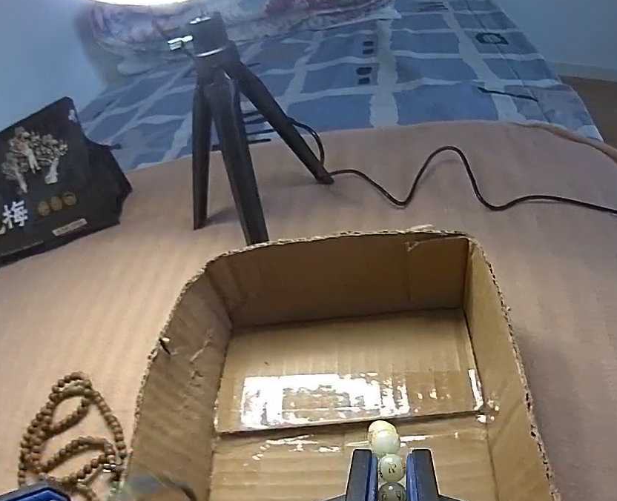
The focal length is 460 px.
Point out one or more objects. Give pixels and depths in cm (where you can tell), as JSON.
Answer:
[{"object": "pale green bead bracelet", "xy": [388, 482]}, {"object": "open cardboard box", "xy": [164, 416], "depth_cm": 21.7}]

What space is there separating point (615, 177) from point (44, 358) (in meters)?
0.56

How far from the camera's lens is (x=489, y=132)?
449 mm

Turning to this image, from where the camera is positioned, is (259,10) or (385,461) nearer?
(385,461)

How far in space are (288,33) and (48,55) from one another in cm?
57.2

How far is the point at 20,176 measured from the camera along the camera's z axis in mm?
439

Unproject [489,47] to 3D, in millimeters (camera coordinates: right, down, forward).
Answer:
(306, -389, 733)

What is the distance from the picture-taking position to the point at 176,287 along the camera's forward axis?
36.8 centimetres

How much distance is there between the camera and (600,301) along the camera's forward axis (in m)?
0.27

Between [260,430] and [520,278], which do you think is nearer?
[260,430]

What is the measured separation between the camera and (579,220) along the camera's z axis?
329mm

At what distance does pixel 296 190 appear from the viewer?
43.5 centimetres

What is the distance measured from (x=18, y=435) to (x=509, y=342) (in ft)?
1.18

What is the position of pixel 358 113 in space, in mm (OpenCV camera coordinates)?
(58, -177, 566)

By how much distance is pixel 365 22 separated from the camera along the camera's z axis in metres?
0.95

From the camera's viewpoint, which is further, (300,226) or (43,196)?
(43,196)

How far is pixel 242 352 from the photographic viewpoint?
287mm

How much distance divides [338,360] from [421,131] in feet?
0.98
